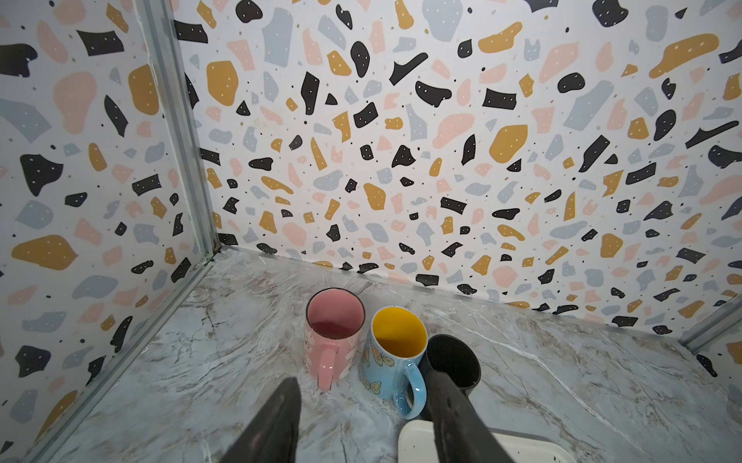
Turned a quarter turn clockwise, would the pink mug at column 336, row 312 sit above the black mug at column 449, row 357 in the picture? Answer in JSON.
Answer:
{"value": "yes"}
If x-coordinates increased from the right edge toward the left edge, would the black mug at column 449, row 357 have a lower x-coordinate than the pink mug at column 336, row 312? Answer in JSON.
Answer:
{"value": "yes"}
